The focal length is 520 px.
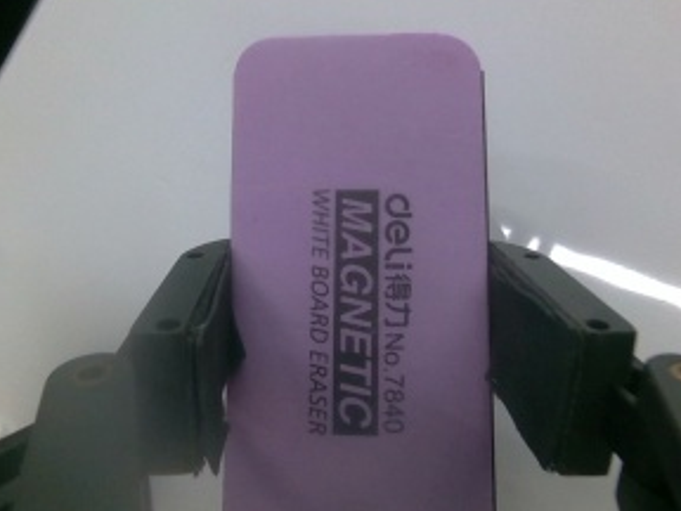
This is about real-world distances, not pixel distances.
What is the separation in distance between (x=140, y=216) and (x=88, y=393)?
0.16 m

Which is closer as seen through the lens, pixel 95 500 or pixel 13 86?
pixel 95 500

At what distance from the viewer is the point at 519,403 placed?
0.08 m

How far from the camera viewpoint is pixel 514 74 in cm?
16.7

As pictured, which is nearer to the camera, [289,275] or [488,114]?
[289,275]

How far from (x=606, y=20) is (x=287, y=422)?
0.15 meters

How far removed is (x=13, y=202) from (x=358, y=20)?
177 mm

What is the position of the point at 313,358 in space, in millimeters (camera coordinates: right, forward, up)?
(-5, 87, -17)

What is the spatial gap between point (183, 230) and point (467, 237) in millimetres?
136

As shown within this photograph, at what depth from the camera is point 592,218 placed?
0.15 metres

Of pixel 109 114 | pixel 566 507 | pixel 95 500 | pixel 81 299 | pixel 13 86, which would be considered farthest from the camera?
pixel 13 86

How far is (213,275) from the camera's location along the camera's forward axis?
3.27 inches

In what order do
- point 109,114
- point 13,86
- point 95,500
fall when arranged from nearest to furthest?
point 95,500 < point 109,114 < point 13,86

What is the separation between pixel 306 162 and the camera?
87 millimetres

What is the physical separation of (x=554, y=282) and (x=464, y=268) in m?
0.01

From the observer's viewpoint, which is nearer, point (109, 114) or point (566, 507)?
point (566, 507)

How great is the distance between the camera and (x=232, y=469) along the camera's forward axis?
85 millimetres

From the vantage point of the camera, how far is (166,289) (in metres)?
0.08

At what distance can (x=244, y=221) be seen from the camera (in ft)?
0.28

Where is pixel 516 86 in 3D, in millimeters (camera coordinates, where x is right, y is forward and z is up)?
(56, 165, 54)

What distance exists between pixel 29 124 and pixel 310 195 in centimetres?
22.0

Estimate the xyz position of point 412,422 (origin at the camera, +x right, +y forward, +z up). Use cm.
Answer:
(1.2, 8.6, -2.7)

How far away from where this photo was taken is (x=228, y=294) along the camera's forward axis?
0.08m
